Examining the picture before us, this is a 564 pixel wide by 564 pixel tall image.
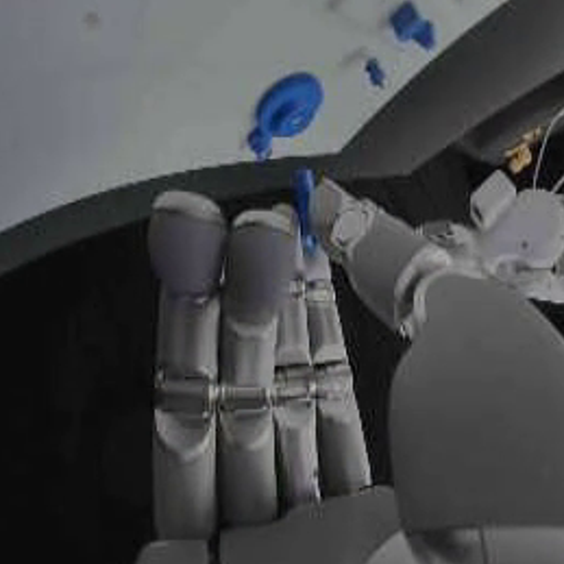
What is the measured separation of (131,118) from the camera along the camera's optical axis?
0.18 m

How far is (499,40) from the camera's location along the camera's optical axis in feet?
0.82

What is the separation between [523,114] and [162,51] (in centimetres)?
145.5

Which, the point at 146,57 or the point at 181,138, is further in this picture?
the point at 181,138

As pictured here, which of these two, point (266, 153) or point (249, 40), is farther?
point (266, 153)

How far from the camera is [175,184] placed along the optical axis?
0.29 meters

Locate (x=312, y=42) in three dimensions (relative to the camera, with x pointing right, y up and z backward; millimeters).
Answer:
(14, 145, -197)

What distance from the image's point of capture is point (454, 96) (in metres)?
0.38

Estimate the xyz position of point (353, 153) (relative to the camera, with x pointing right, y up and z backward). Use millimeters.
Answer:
(109, 169, -452)

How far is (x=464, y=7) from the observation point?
191mm

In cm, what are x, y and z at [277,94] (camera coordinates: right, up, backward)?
(-0.9, 12.1, -22.5)

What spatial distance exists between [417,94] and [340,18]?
8.39 inches

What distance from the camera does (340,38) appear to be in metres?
0.20

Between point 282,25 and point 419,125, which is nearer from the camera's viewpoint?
point 282,25

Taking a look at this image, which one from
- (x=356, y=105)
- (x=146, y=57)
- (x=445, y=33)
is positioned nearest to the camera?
(x=146, y=57)

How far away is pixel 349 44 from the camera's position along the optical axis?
21.1 centimetres

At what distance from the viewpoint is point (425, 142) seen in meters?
0.54

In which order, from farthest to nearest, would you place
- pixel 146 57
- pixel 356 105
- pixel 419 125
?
pixel 419 125 → pixel 356 105 → pixel 146 57

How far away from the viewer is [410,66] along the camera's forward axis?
26.8cm

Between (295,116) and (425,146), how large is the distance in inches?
17.56

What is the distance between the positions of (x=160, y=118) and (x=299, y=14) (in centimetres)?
11.1

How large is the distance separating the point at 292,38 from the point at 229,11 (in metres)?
0.06

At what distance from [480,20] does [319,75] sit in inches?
7.05
